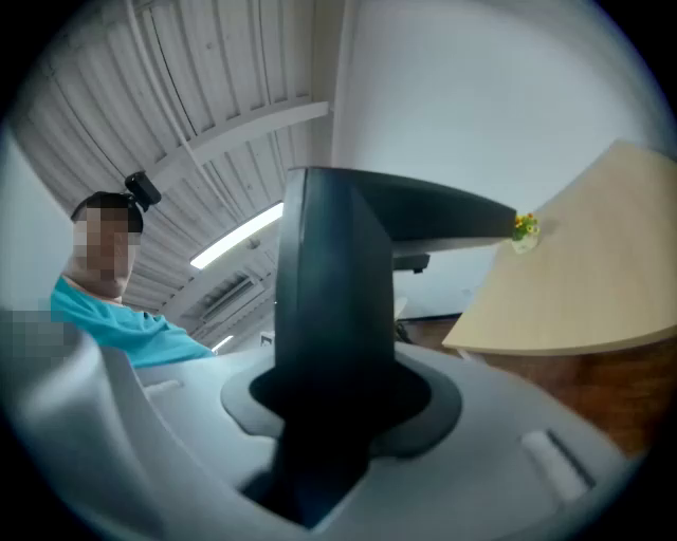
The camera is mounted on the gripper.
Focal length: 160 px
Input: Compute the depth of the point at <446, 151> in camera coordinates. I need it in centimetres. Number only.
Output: 80.4
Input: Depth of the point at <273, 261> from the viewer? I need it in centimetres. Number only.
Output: 330.2
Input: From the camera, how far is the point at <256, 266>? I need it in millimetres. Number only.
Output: 2989
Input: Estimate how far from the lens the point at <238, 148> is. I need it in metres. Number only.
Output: 1.147
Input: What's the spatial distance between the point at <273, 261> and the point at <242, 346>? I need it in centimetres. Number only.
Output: 271.8
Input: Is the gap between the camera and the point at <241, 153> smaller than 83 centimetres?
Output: No
